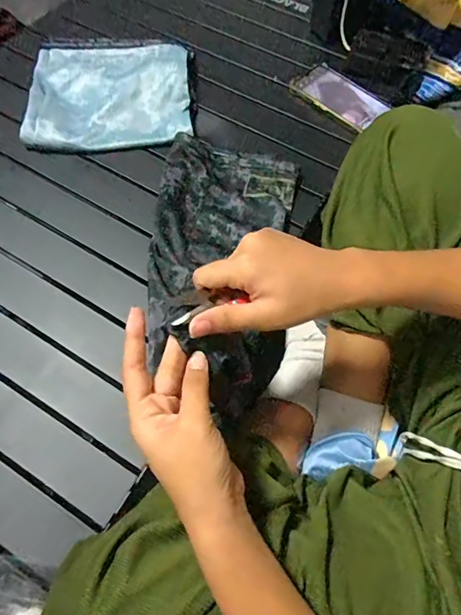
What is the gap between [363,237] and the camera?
0.438m

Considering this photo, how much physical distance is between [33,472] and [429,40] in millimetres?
868

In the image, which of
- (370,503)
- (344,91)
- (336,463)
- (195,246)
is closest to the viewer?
(370,503)

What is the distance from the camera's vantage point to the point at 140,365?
0.943ft

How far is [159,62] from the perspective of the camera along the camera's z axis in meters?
0.625

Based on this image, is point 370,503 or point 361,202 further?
point 361,202

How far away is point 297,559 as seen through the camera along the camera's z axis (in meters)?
0.308

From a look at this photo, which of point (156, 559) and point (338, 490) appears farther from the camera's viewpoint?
point (338, 490)

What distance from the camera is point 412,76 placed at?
701 mm

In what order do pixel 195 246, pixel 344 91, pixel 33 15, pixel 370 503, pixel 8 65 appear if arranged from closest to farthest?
pixel 370 503 < pixel 195 246 < pixel 344 91 < pixel 8 65 < pixel 33 15

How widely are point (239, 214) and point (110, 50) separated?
37.2 cm

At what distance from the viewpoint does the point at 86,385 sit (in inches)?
17.64

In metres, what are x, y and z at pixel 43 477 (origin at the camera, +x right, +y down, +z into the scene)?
(-0.180, 0.164, 0.403)

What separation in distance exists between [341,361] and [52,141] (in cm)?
48.0

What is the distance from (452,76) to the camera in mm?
692

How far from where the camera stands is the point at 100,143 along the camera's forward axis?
0.586 m

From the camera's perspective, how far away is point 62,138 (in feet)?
1.891

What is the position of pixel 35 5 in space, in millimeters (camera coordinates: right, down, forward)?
(-730, -1131, 1571)

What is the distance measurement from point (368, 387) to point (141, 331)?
28.3 centimetres

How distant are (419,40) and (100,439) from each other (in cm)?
79.8

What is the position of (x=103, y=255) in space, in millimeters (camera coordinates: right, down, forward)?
(-157, -64, 519)

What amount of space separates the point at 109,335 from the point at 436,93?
67.2 cm

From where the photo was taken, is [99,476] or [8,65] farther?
[8,65]
